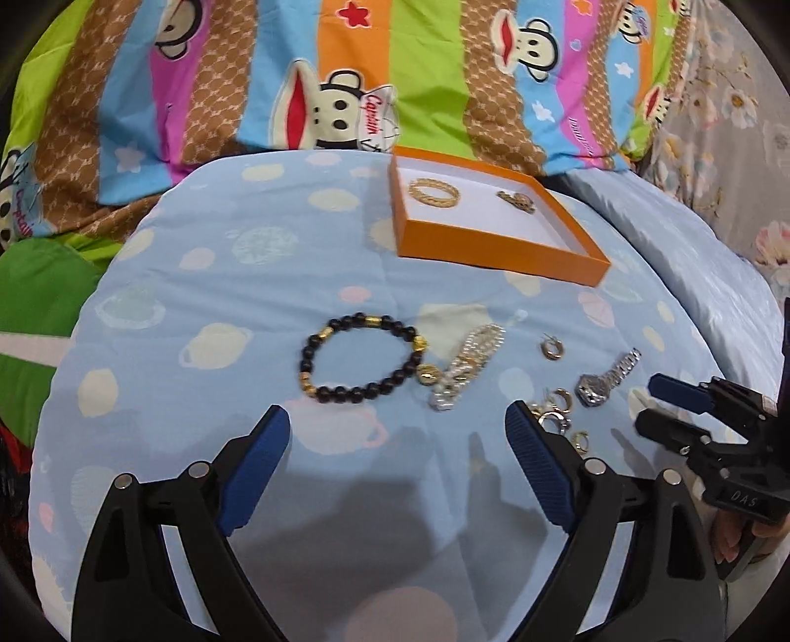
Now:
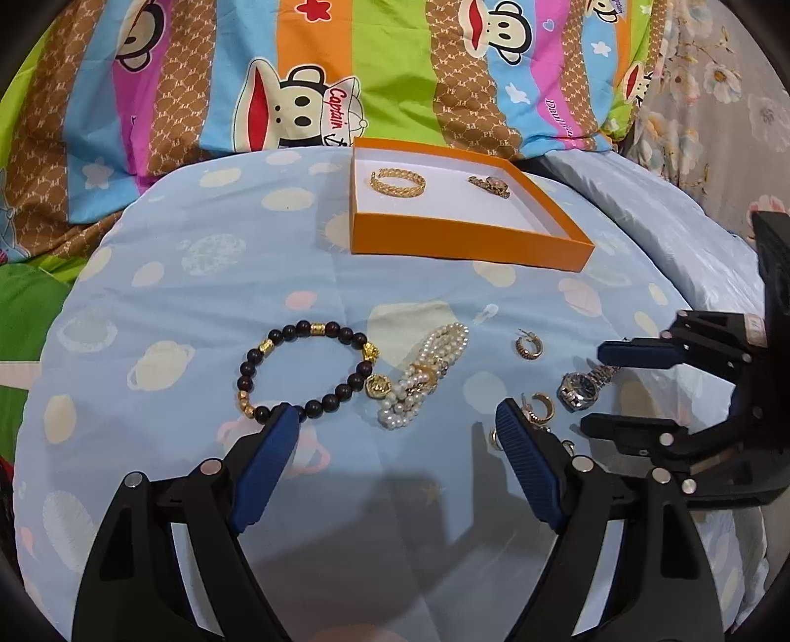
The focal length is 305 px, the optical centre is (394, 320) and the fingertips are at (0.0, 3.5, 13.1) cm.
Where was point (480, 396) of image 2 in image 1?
[512, 388]
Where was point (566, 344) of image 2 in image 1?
[584, 349]
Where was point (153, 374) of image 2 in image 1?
[209, 353]
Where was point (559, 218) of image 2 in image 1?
[579, 235]
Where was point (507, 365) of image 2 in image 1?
[534, 363]
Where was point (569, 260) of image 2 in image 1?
[587, 275]
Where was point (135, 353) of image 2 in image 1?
[185, 333]
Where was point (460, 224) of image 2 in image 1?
[493, 237]
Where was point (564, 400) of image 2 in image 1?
[581, 396]
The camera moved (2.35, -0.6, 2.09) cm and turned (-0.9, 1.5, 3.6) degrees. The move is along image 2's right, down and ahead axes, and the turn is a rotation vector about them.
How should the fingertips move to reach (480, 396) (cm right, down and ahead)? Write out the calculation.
Same point in image 1: (512, 388)
Lens distortion: too large to triangulate
Depth ~ 14.8 cm
Right of the camera ~ 4.4 cm
Down from the camera ~ 3.9 cm
From the fingertips = (right, down, depth) - fingertips = (4.4, 3.9, 14.8) - (0.0, 3.5, 13.1) = (4.4, 0.4, 1.7) cm
Would closing now pinch that exact spot? no
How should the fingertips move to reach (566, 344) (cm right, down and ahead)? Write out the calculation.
Same point in image 1: (584, 349)
Lens distortion: significant, but it mostly cancels in the depth
Without the rotation = (584, 349) rotated by (0.9, -1.5, -3.6) degrees = (574, 332)
Parallax in y = 332 - 344 = -12 px
Pixels from centre = 332 - 320 = 12 px
Depth = (focal length * move down - pixels from centre * move ahead) / parallax = (305 * (-0.6) - 12 * 2.09) / (-12) = (-183 - 25.08) / (-12) = -208.08 / (-12) = 17.3 cm
Right of the camera ~ 11.0 cm
Down from the camera ~ 1.5 cm
From the fingertips = (right, down, depth) - fingertips = (11.0, 1.5, 17.3) - (0.0, 3.5, 13.1) = (11.0, -2.0, 4.2) cm
Would closing now pinch that exact spot? no
